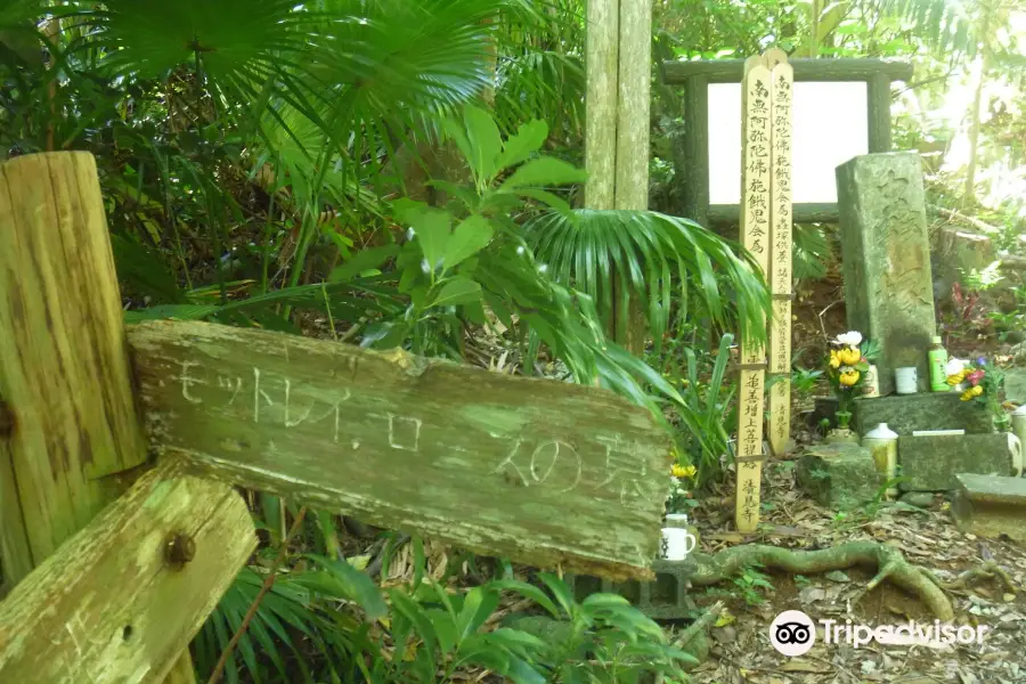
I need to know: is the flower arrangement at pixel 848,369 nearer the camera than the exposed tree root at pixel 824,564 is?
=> no
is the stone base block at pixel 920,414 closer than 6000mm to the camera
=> yes
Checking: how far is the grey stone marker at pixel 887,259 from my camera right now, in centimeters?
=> It's roughly 457.3cm from the lens.
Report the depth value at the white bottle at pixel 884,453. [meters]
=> Estimated at 4.254m.
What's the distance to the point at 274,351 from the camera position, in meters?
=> I'd say 1.981m.
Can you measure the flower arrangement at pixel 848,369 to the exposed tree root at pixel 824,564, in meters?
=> About 0.992m, straight-line.
